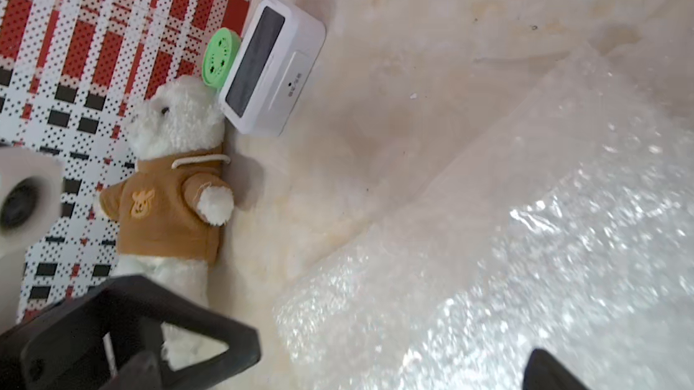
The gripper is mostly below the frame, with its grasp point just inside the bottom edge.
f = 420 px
(1) The loose bubble wrap sheet seen at (636, 263), left or right of the fingertips, and how much? Report lengths in inches. A rough figure will do. Return JSON. Use signs: + is left.
Solution: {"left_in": -6}
(2) Work out how far left or right the teddy bear seen at (172, 191) is from the claw. Report lengths in inches. A rough figure will do. Return JSON. Positive means left.
Solution: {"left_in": 7}
(3) Would the hand remain short of the loose bubble wrap sheet seen at (636, 263) following a 6.2 inches forward move along its axis? Return JSON.
Solution: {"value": false}
(4) Distance the end effector must still advance to come level with the teddy bear seen at (172, 191)? Report lengths in inches. A rough figure will do. Return JSON.
Solution: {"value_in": 13}
